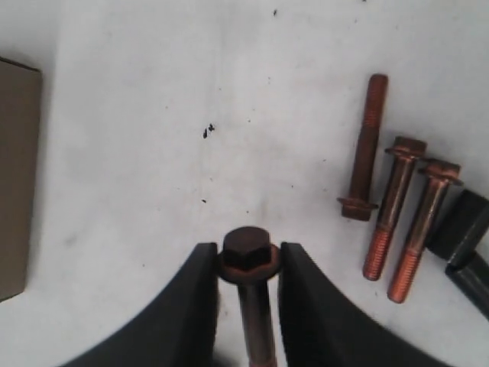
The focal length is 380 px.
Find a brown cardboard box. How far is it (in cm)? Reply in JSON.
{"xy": [16, 175], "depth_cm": 23.4}
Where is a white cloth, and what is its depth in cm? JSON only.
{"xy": [152, 77], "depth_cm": 24.0}
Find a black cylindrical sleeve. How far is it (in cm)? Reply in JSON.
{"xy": [457, 226], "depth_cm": 18.5}
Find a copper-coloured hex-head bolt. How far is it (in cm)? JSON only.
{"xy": [247, 251], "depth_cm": 10.3}
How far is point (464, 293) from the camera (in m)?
0.191
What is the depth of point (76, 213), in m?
0.255
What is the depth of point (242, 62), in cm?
22.5
